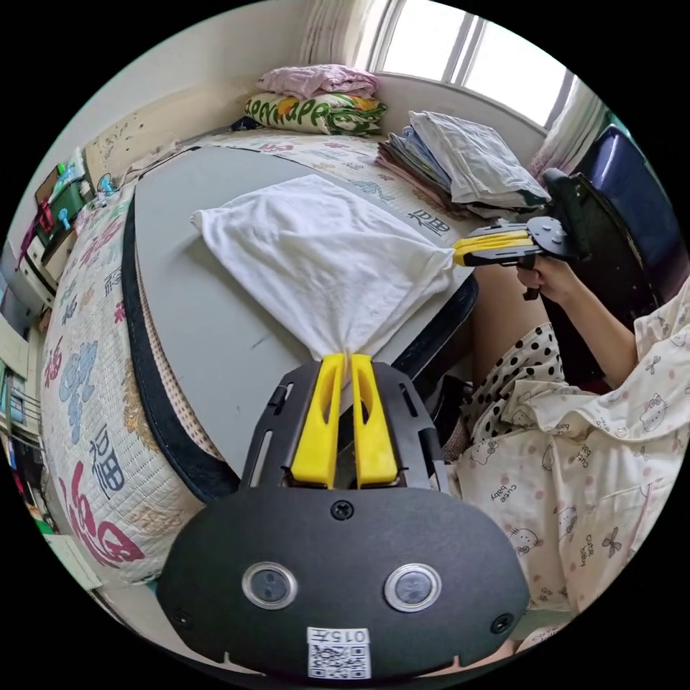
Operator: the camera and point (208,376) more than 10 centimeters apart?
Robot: yes
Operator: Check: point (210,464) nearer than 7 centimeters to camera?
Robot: no
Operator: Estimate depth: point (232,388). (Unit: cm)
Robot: 17.5 centimeters
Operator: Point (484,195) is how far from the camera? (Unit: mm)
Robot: 321 millimeters
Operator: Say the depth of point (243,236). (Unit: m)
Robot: 0.224 meters
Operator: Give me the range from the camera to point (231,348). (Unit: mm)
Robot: 189 millimeters
